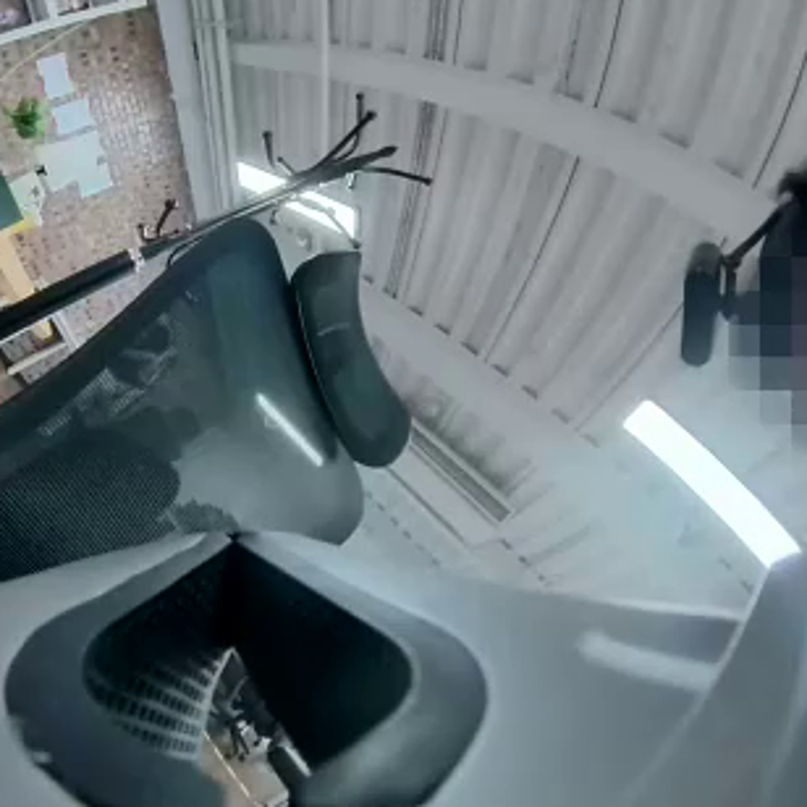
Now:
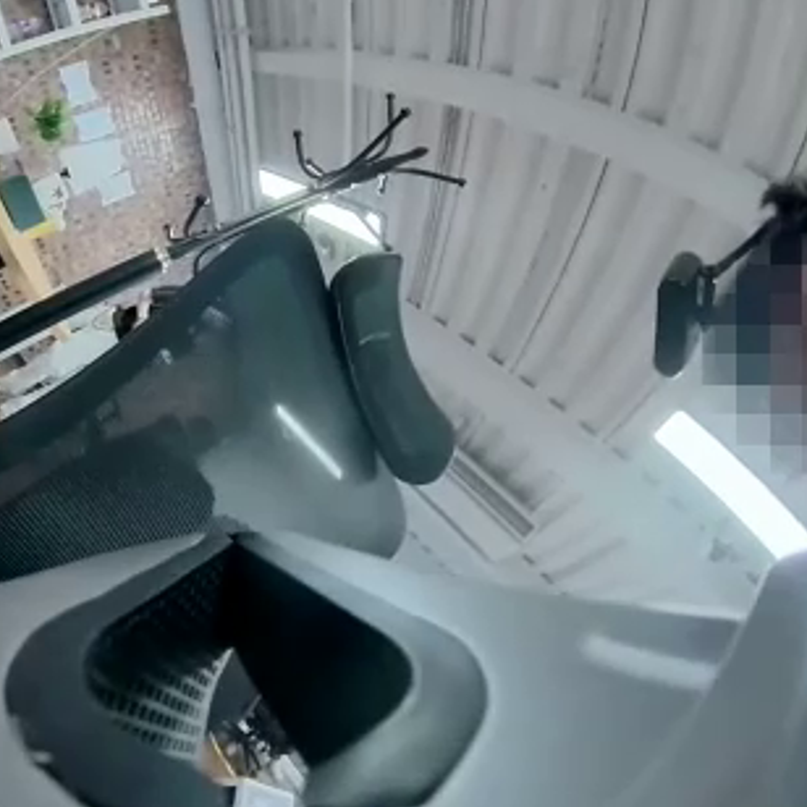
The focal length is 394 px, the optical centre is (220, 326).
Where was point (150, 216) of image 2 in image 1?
[129, 207]
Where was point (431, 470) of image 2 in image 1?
[387, 452]
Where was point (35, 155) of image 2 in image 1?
[12, 150]
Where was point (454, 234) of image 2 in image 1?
[429, 226]
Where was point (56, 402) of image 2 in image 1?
[34, 396]
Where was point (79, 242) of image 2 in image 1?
[58, 234]
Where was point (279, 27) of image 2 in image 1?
[257, 19]
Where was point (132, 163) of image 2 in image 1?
[110, 155]
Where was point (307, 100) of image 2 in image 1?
[285, 93]
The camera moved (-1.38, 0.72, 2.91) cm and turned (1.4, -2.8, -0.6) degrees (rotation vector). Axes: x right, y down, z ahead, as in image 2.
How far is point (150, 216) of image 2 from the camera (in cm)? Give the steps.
In image 1: (129, 207)
Lens distortion: small
Without the rotation = (129, 207) rotated by (-1.4, 2.8, 0.6) degrees = (151, 218)
Shift in y = 218 − 216 = 2 px, too small to triangulate
Depth ≈ 316.3 cm
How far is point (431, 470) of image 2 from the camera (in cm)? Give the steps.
In image 1: (387, 452)
Lens distortion: too large to triangulate
Depth ≈ 50.4 cm
